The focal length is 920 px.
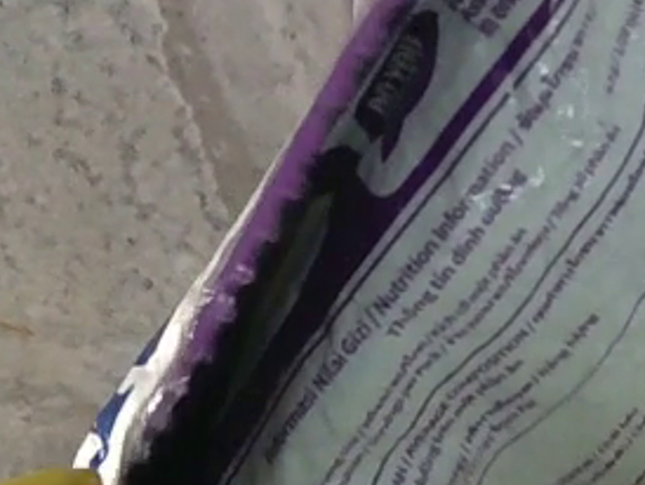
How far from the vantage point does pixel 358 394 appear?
8.2 centimetres

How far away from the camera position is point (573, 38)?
0.254 feet

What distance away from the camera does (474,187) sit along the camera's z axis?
0.259 feet

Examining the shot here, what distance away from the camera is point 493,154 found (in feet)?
0.26

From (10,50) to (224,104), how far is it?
0.074 feet

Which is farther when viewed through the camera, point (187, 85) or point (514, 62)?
point (187, 85)

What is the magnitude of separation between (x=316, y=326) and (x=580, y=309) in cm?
2.4

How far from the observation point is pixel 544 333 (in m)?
0.08

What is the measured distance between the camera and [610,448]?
3.49 inches

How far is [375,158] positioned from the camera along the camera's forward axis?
7.9 cm

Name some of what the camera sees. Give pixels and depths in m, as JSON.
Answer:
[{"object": "purple packet", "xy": [521, 300], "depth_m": 0.082}]

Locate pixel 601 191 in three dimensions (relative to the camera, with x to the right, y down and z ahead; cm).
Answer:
(2.5, -0.5, 8.0)

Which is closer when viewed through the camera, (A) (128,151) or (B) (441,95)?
(B) (441,95)

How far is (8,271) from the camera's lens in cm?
10.5

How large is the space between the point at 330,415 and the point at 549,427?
0.02 meters

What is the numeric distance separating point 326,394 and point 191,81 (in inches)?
1.48

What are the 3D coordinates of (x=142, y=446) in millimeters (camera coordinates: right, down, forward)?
(-16, 18, 83)
